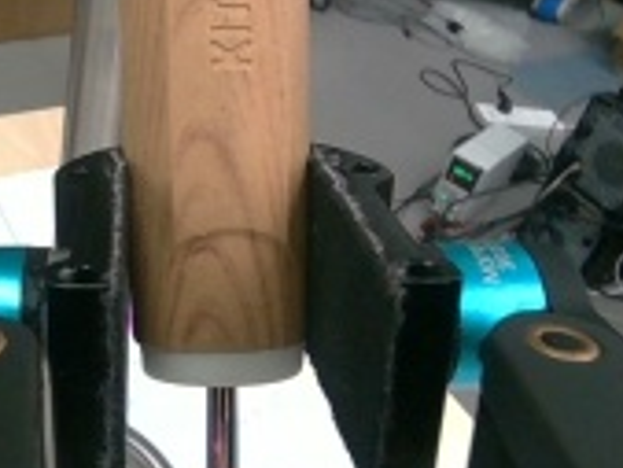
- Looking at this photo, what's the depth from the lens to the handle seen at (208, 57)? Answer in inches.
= 3.8
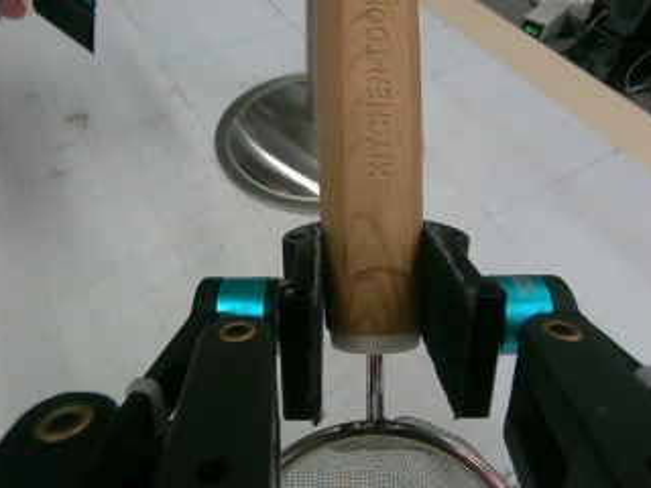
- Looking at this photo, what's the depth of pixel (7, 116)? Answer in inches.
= 12.9
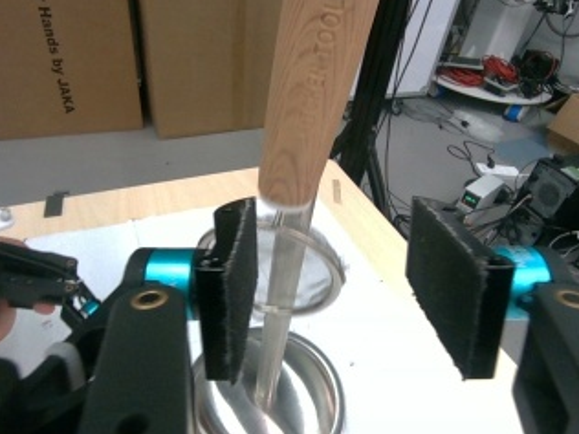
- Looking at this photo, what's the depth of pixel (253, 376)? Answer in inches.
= 14.4
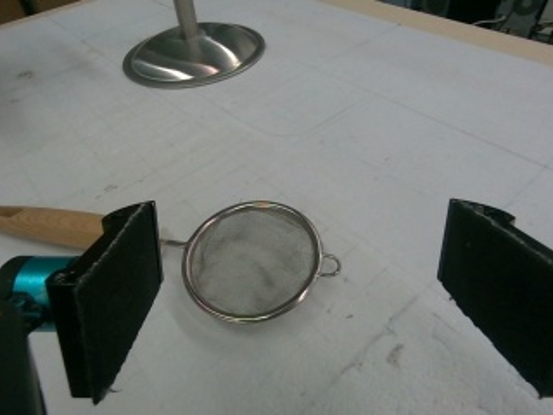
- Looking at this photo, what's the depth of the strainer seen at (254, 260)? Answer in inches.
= 7.7
